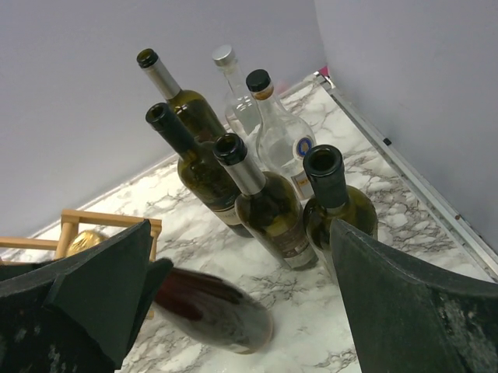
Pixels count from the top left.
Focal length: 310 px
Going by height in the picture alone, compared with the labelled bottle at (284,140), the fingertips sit lower.
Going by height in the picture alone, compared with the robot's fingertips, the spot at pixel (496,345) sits lower.
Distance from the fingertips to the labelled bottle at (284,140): 293mm.
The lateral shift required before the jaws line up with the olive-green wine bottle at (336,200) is 77mm right.
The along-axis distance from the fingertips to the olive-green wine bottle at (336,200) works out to 75mm.
